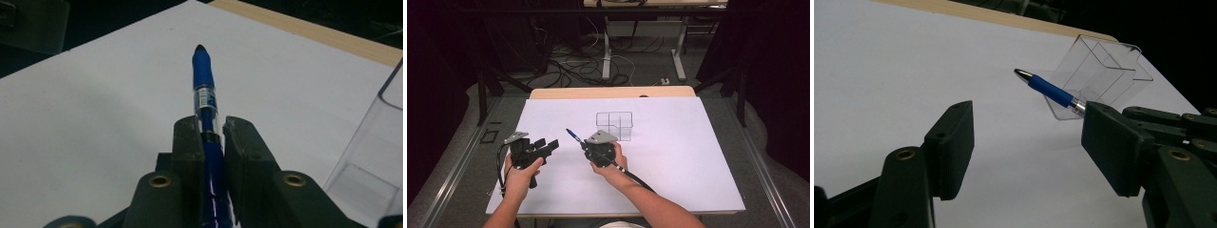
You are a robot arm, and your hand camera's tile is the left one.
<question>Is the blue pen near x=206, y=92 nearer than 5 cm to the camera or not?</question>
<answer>no</answer>
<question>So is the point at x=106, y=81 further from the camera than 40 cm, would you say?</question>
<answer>no</answer>
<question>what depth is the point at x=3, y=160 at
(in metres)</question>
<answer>The camera is 0.223 m from the point at x=3, y=160.</answer>
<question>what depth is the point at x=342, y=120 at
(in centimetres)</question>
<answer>Estimated at 26.5 cm.</answer>
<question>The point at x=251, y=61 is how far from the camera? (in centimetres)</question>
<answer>34.2 cm or so.</answer>
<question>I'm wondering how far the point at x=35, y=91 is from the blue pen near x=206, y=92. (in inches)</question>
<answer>About 10.1 in.</answer>
